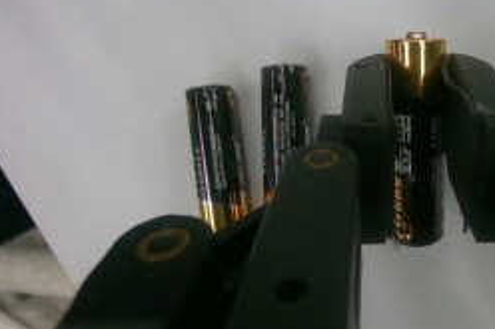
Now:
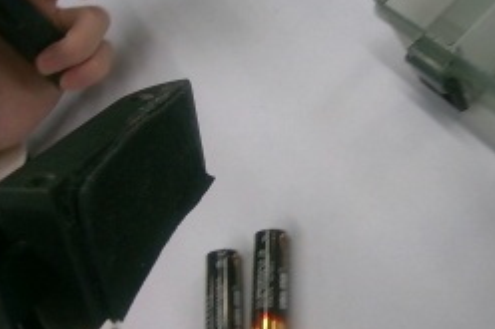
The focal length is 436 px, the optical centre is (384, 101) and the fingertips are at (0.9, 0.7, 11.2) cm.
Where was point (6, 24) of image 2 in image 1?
out of view
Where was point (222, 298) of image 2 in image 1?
[217, 151]
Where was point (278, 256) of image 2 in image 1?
[300, 103]
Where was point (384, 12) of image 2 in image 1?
out of view
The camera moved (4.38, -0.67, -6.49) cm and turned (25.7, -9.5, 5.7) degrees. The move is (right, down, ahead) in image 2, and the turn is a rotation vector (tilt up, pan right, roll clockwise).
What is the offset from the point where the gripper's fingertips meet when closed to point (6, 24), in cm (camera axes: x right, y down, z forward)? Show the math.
Match in image 1: out of view, so can't triangulate
Depth by eye ≈ 23.0 cm
Right of the camera ≈ -20.2 cm
Down from the camera ≈ -4.1 cm
Offset = (right, down, depth) - fingertips = (-20.2, -4.1, 23.0) - (0.9, 0.7, 11.2) = (-21.1, -4.8, 11.8) cm
Between the fingers? no
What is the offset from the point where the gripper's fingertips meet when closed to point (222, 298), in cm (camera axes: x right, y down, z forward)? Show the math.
Match in image 1: (217, 151)
Lens distortion: small
With the camera's turn undone = (217, 151) rotated by (-25.7, 9.5, -5.7) degrees = (292, 383)
Parallax in y = 383 - 298 = 85 px
Pixels from centre = 383 - 101 = 282 px
Depth = (focal length · move down - pixels from centre · move ahead) / parallax = (436 · (-0.67) - 282 · (-6.49)) / 85 = (-292.12 - (-1830.18)) / 85 = 1538.06 / 85 = 18.1 cm
Right of the camera = (x - centre x) · depth / focal length = (222 - 384) · 18.1 / 436 = -6.7 cm
Down from the camera = (y - centre y) · depth / focal length = (298 - 101) · 18.1 / 436 = 8.2 cm
Offset = (right, down, depth) - fingertips = (-6.7, 8.2, 18.1) - (0.9, 0.7, 11.2) = (-7.6, 7.5, 6.9) cm
Between the fingers? no
